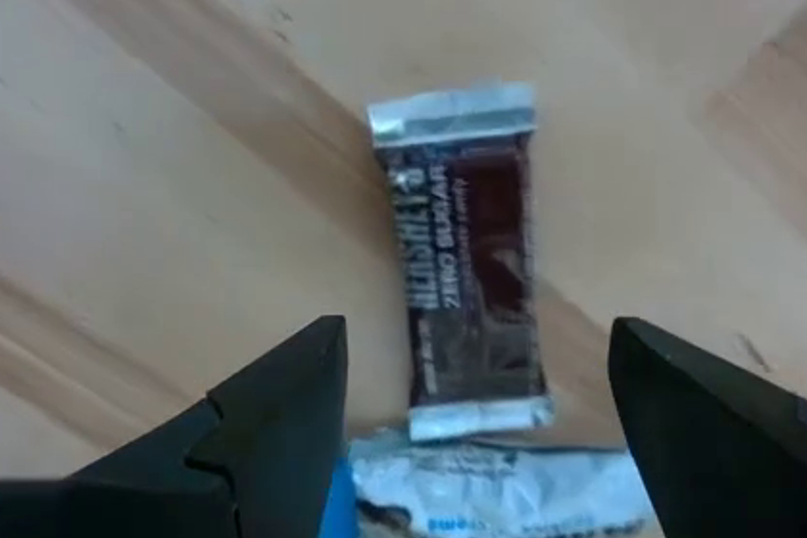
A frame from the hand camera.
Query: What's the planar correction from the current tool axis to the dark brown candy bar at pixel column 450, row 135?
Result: 0.8 cm to the left and 3.3 cm up
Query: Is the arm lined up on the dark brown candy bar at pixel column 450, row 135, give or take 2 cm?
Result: No
